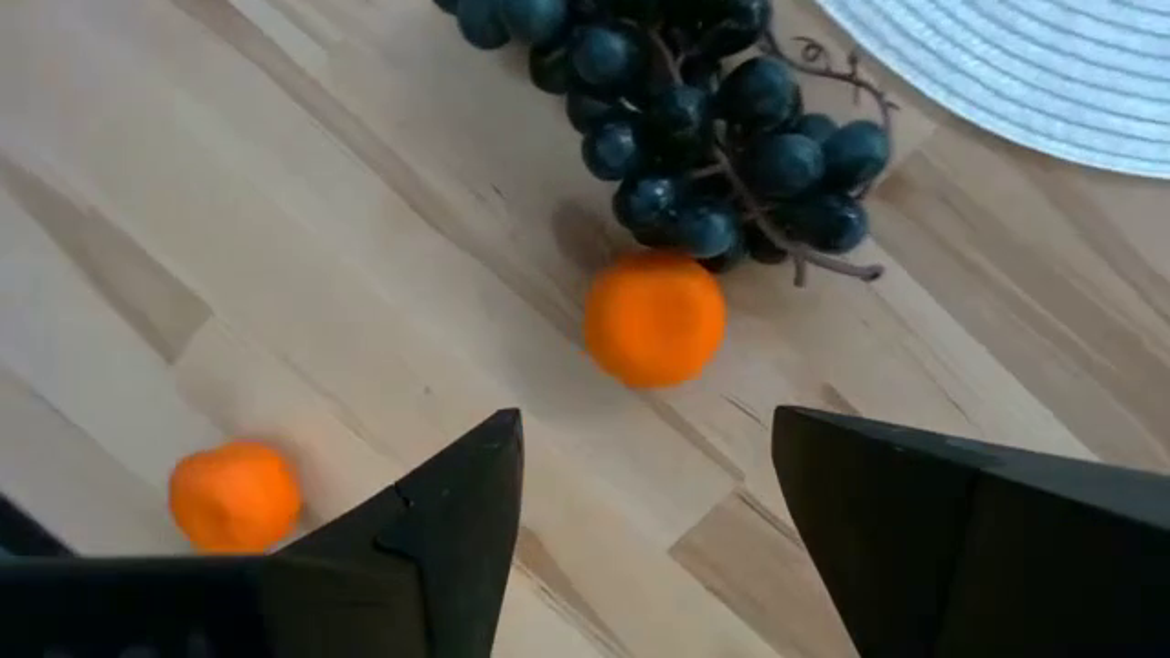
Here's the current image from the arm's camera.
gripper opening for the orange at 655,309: 1.6 in.
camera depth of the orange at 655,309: 6.7 in.
